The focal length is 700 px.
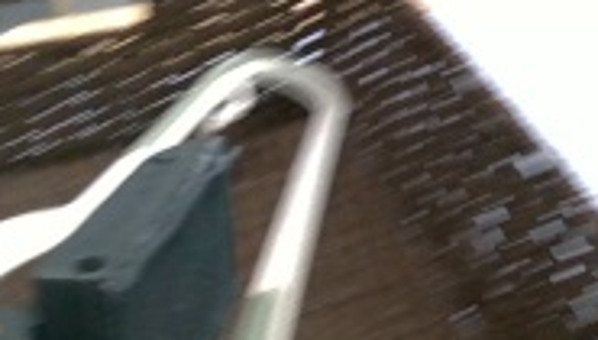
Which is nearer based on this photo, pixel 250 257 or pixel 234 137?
pixel 250 257

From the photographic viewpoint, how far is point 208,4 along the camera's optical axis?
13.52 inches

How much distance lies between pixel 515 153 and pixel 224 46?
0.18 metres

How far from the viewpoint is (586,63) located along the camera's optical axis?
17.23 inches

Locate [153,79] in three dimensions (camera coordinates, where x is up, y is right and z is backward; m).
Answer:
(0.045, -0.071, -0.360)

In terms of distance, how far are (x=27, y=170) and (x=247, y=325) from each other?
0.14m

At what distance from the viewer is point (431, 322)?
0.30 meters

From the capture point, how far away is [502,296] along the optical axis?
0.26m

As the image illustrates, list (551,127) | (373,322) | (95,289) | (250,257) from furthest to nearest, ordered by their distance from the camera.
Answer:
(551,127)
(250,257)
(373,322)
(95,289)

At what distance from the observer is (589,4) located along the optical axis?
48.7cm

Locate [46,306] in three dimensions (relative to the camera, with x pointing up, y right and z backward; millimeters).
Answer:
(-13, -24, -71)

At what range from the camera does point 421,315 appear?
0.30 meters

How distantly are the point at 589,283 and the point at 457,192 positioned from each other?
0.257 ft

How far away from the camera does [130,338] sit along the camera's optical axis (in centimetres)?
7.2

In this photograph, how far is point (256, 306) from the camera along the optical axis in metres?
0.31

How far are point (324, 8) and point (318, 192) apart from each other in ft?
0.31

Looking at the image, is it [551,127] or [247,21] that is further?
[551,127]

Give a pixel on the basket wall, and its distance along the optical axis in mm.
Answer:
(515, 225), 237 mm
